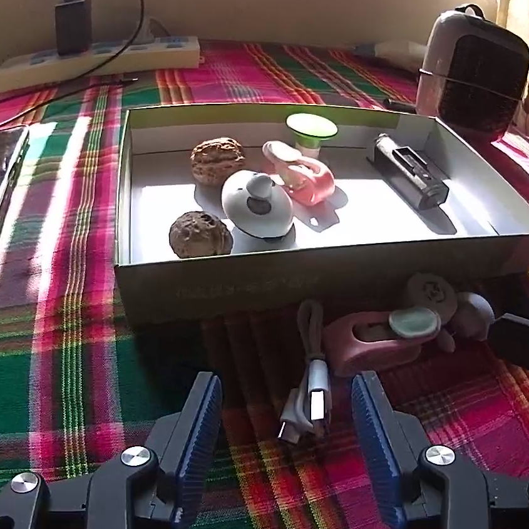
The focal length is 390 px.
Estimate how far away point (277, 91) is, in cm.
36.0
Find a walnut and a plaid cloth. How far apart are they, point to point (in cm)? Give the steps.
Walnut: at (197, 233), depth ≈ 16.2 cm
Plaid cloth: at (51, 320), depth ≈ 14.9 cm
Difference in the image plane ≈ 7.6 cm
Depth difference = 16.2 − 14.9 = 1.3 cm
Total distance = √(difference in the image plane² + depth difference²) = √(7.6² + 1.3²) = 7.7 cm
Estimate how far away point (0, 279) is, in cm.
15.7
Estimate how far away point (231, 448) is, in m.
0.13
